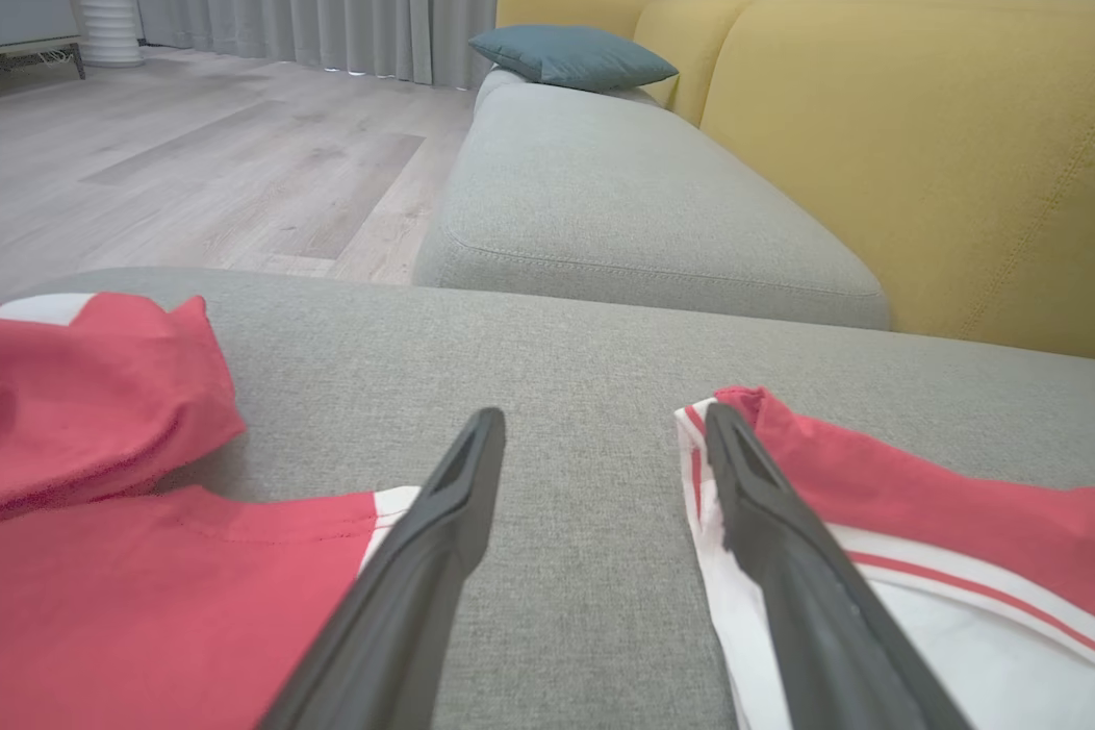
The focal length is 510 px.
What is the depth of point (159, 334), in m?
0.168
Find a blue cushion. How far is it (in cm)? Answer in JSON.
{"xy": [566, 56], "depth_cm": 139.5}
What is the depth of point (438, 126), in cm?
228.6
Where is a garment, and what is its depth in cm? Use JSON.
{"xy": [1071, 634], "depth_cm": 15.9}
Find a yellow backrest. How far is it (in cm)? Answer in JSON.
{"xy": [1015, 134], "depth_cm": 51.4}
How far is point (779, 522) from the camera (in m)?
0.076
